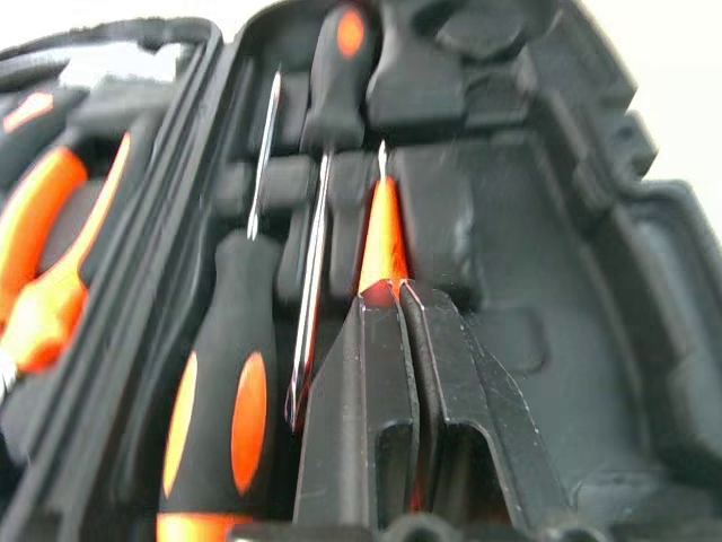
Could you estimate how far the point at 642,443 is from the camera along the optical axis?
0.325 ft

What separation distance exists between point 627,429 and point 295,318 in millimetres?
86

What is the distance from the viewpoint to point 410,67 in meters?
0.163

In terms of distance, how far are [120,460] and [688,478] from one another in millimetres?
123

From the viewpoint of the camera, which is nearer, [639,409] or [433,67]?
[639,409]

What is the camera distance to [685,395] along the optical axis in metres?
0.090

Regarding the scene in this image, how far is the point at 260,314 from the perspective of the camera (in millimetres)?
119

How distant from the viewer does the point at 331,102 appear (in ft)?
0.517

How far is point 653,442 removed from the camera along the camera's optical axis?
0.318 ft

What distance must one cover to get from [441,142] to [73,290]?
129mm

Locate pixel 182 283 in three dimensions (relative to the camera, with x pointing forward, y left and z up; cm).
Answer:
(12.6, 5.1, -0.3)

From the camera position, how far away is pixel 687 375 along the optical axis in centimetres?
9.0

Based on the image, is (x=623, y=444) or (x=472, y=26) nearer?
(x=623, y=444)

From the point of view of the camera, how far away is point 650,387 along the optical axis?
0.100 metres

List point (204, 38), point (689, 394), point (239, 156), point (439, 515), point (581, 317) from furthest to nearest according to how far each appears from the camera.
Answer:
point (204, 38) > point (239, 156) > point (581, 317) > point (689, 394) > point (439, 515)

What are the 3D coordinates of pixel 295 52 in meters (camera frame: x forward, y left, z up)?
(0.199, 0.030, 0.100)

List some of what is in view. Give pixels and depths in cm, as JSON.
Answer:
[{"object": "orange tester pen", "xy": [381, 236], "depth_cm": 12.2}]

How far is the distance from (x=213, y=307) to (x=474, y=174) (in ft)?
0.311
